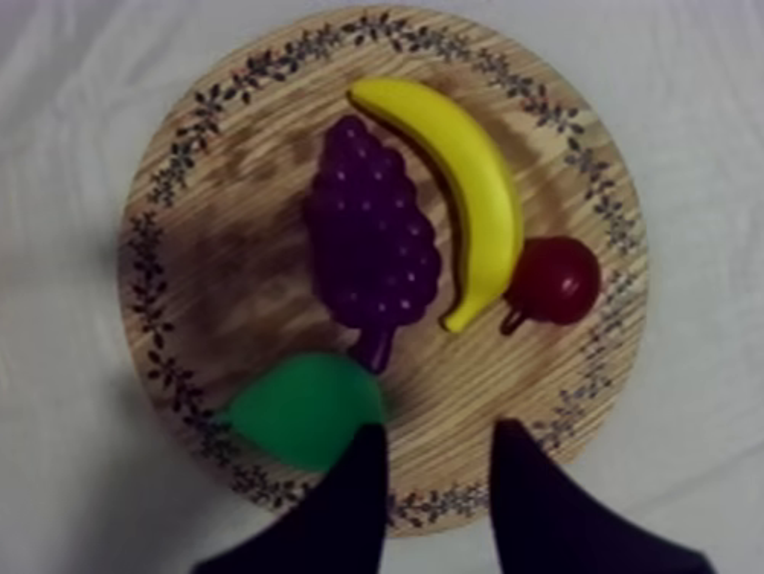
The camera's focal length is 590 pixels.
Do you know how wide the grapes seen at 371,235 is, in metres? approximately 0.067 m
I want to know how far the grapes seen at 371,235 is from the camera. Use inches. approximately 12.0 in
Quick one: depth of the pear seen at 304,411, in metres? approximately 0.304 m
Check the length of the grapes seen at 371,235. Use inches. approximately 4.3 in
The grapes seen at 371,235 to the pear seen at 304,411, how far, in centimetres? approximately 9.9 cm
